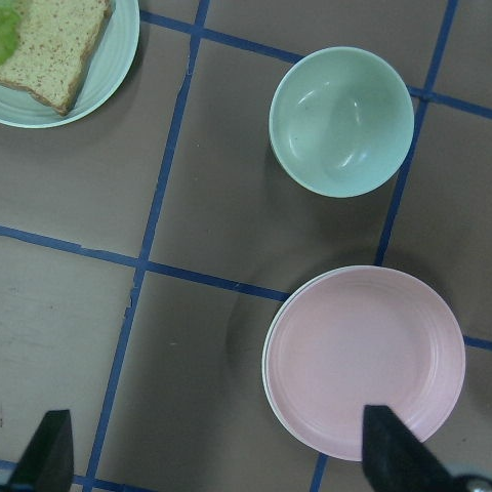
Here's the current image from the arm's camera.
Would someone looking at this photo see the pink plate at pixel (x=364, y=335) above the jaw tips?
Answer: Yes.
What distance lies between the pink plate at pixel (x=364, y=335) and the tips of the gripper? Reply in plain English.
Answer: The separation between the fingertips and the pink plate measures 388 mm.
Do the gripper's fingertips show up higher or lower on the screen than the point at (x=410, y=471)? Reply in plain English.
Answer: The gripper's fingertips are higher in the image.
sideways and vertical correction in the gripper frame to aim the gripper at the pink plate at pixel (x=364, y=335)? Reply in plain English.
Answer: The sideways and vertical offset from the gripper's axis to the pink plate at pixel (x=364, y=335) is 185 mm to the right and 71 mm down.
